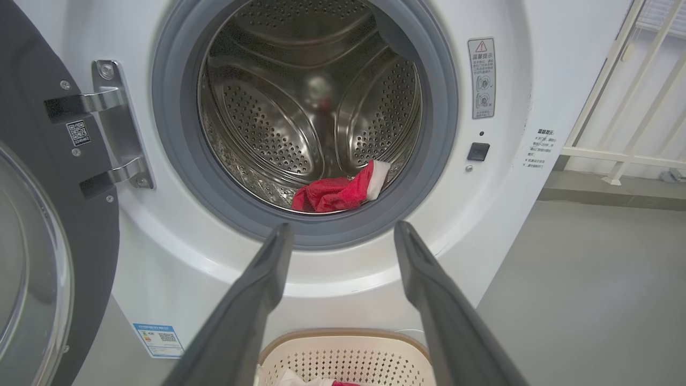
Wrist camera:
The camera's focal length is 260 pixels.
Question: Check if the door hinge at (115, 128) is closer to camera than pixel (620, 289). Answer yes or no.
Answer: Yes

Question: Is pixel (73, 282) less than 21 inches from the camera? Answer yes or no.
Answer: Yes

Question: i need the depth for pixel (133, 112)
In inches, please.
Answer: 10.8 inches

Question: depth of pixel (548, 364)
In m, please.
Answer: 0.590 meters

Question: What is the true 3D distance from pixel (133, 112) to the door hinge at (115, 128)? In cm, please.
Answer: 2.5 centimeters

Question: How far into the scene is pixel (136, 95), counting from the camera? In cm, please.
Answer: 26.8 centimeters

